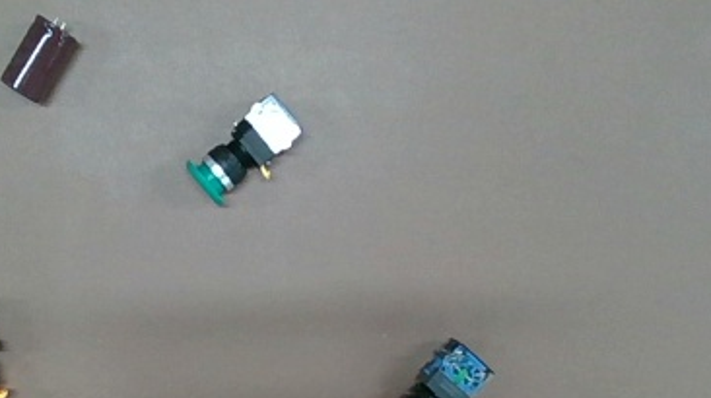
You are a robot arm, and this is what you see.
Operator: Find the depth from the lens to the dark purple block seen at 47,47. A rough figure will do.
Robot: 0.50 m
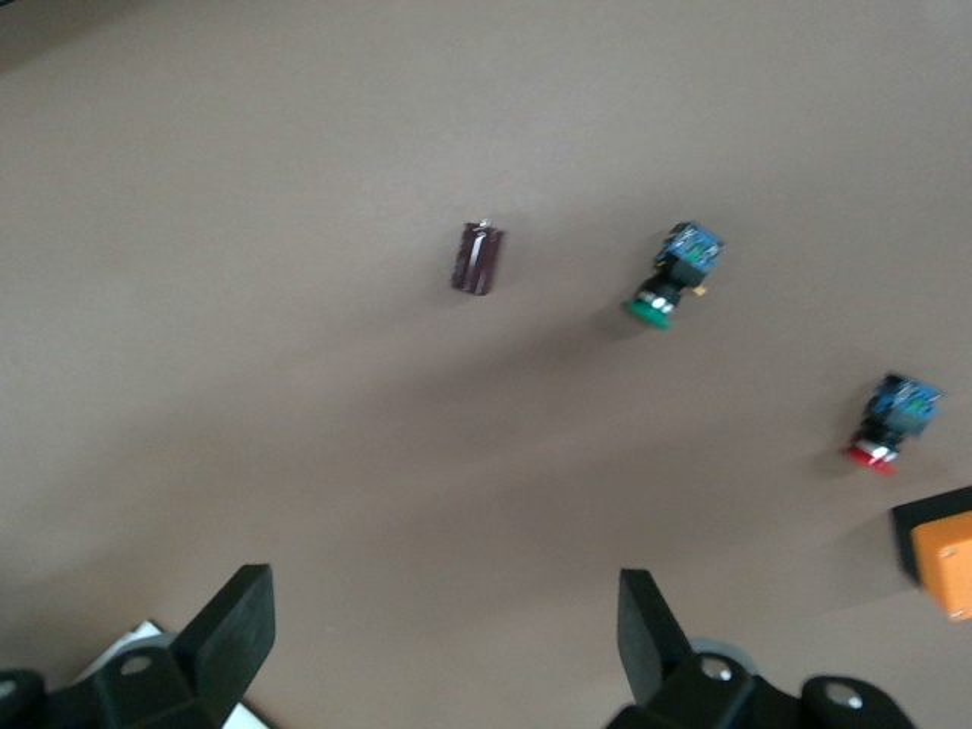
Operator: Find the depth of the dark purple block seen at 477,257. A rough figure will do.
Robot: 0.44 m
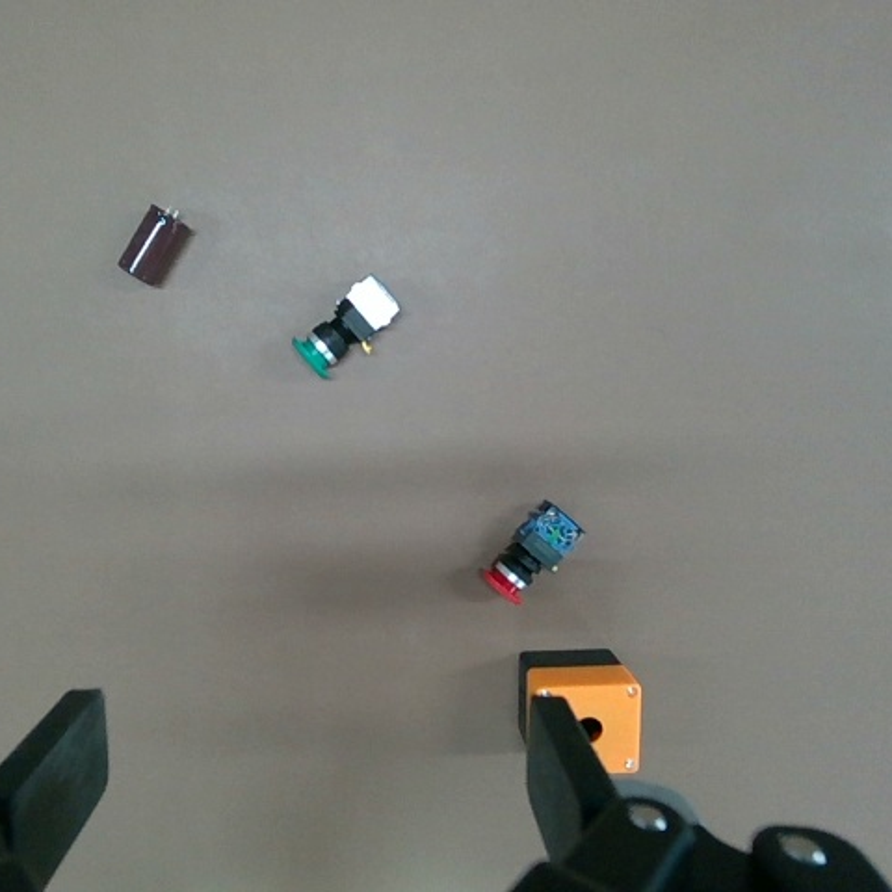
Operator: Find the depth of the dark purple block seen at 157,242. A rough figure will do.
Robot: 0.51 m
